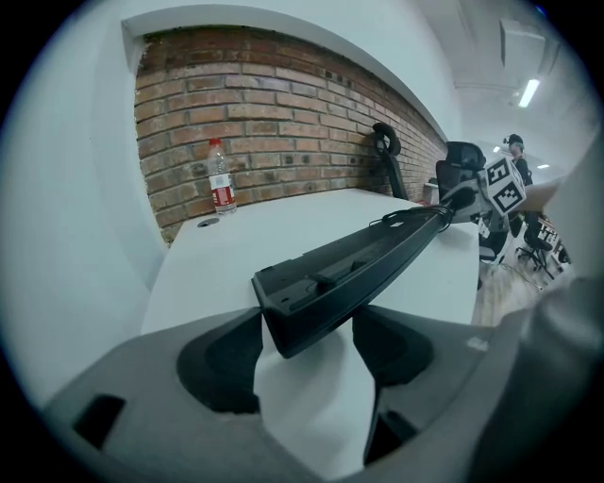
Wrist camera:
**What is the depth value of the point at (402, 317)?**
2 inches

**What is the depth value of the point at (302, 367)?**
4 inches

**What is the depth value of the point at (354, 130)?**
24 inches

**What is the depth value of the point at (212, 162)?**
13 inches

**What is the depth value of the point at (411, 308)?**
5 inches

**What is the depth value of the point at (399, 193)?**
21 inches

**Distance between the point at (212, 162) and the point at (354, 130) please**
26 inches

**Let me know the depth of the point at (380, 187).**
35 inches

